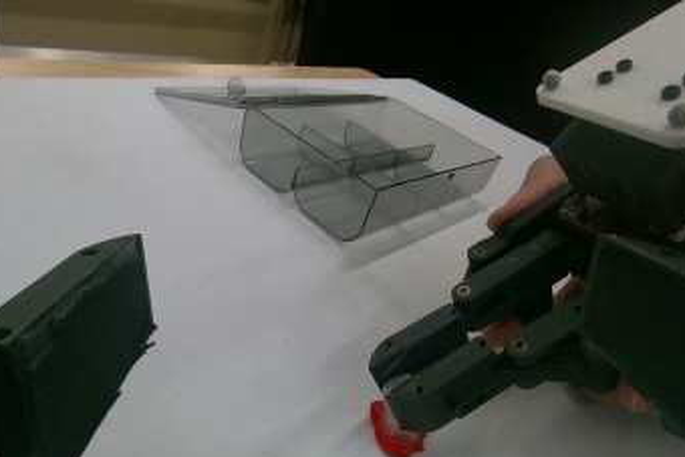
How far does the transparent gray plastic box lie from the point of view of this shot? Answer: ~33.2 cm.
